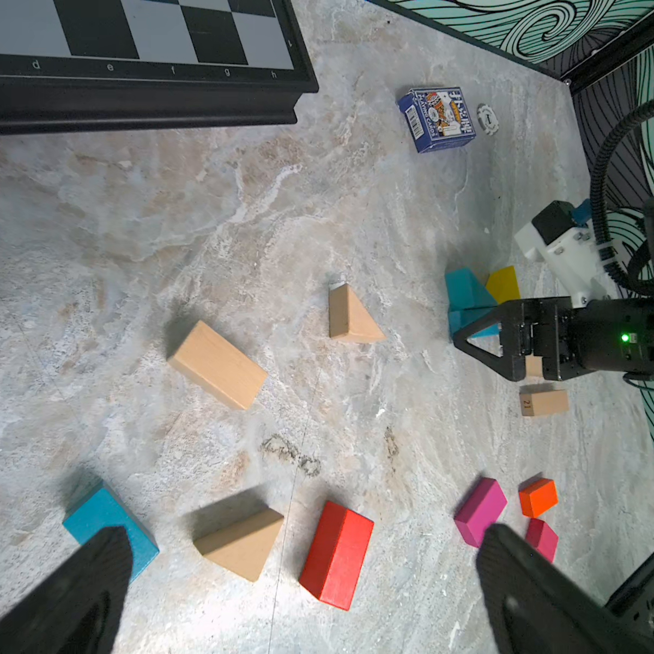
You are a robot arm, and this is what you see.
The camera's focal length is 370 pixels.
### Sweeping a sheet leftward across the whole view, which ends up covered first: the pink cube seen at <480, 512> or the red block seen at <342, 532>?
The pink cube.

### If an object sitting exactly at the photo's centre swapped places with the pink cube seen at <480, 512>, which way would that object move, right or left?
Right.

